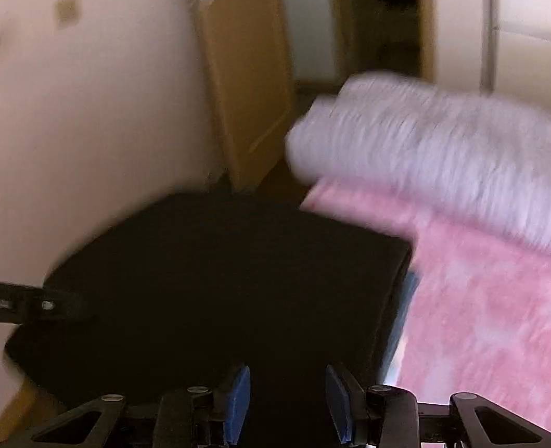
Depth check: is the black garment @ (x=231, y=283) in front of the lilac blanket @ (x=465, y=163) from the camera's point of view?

Yes

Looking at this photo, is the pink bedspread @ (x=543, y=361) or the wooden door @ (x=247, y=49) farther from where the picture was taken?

The wooden door

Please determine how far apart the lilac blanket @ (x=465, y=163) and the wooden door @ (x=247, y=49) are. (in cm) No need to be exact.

Approximately 132 centimetres

